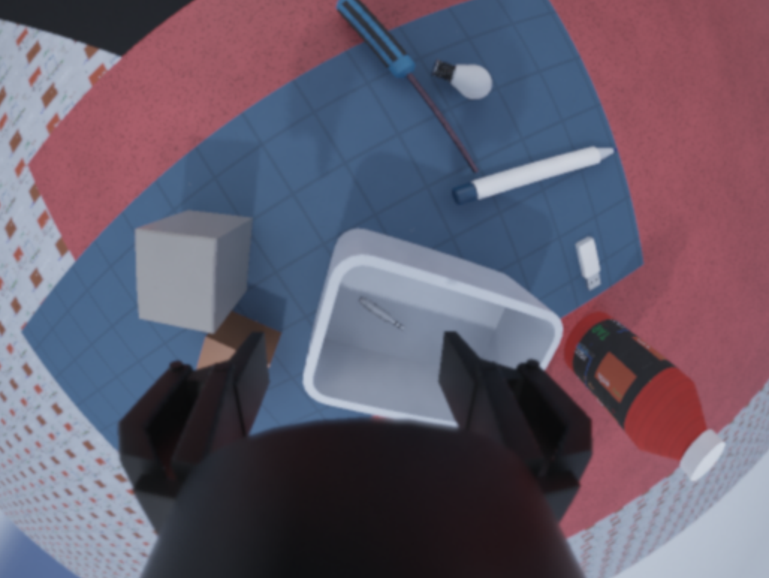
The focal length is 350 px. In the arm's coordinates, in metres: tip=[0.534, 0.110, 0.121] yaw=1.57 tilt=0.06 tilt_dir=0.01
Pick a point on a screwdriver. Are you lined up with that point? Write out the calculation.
Screwdriver: pixel (391, 56)
Where the gripper would land: (351, 275)
Error right in the picture ≈ 0.023 m
Error up in the picture ≈ 0.136 m
Picture right, in the arm's axes = (cos(yaw), sin(yaw)) = (cos(1.57), sin(1.57)) = (0.001, 1.000)
Picture up, in the arm's axes = (-sin(yaw), cos(yaw)) = (-1.000, 0.001)
Move = error right × picture right + error up × picture up = 0.023 × (0.001, 1.000) + 0.136 × (-1.000, 0.001) = (-0.136, 0.023) m
Goal = tip + move = (0.534, 0.110) + (-0.136, 0.023) = (0.398, 0.133) m
Distance to move = √((-0.136)² + 0.023²) = 0.138 m
Lined up (within 0.02 m)? 0.138 ≥ 0.02, so no
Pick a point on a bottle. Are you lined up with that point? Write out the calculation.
Bottle: pixel (642, 393)
Where the gripper would land: (351, 275)
Error right in the picture ≈ 0.183 m
Error up in the picture ≈ -0.044 m
Picture right, in the arm's axes = (cos(yaw), sin(yaw)) = (cos(1.57), sin(1.57)) = (0.001, 1.000)
Picture up, in the arm's axes = (-sin(yaw), cos(yaw)) = (-1.000, 0.001)
Move = error right × picture right + error up × picture up = 0.183 × (0.001, 1.000) + (-0.044) × (-1.000, 0.001) = (0.044, 0.183) m
Goal = tip + move = (0.534, 0.110) + (0.044, 0.183) = (0.578, 0.293) m
Distance to move = √(0.044² + 0.183²) = 0.188 m
Lined up (within 0.02 m)? 0.188 ≥ 0.02, so no
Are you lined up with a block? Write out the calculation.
Block: pixel (192, 268)
Where the gripper would land: (351, 275)
Error right in the picture ≈ -0.077 m
Error up in the picture ≈ 0.025 m
Picture right, in the arm's axes = (cos(yaw), sin(yaw)) = (cos(1.57), sin(1.57)) = (0.001, 1.000)
Picture up, in the arm's axes = (-sin(yaw), cos(yaw)) = (-1.000, 0.001)
Move = error right × picture right + error up × picture up = -0.077 × (0.001, 1.000) + 0.025 × (-1.000, 0.001) = (-0.025, -0.077) m
Goal = tip + move = (0.534, 0.110) + (-0.025, -0.077) = (0.509, 0.033) m
Distance to move = √((-0.025)² + (-0.077)²) = 0.081 m
Lined up (within 0.02 m)? 0.081 ≥ 0.02, so no
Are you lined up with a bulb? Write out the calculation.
Bulb: pixel (464, 78)
Where the gripper would land: (351, 275)
Error right in the picture ≈ 0.065 m
Error up in the picture ≈ 0.125 m
Picture right, in the arm's axes = (cos(yaw), sin(yaw)) = (cos(1.57), sin(1.57)) = (0.001, 1.000)
Picture up, in the arm's axes = (-sin(yaw), cos(yaw)) = (-1.000, 0.001)
Move = error right × picture right + error up × picture up = 0.065 × (0.001, 1.000) + 0.125 × (-1.000, 0.001) = (-0.125, 0.065) m
Goal = tip + move = (0.534, 0.110) + (-0.125, 0.065) = (0.409, 0.175) m
Distance to move = √((-0.125)² + 0.065²) = 0.141 m
Lined up (within 0.02 m)? 0.141 ≥ 0.02, so no
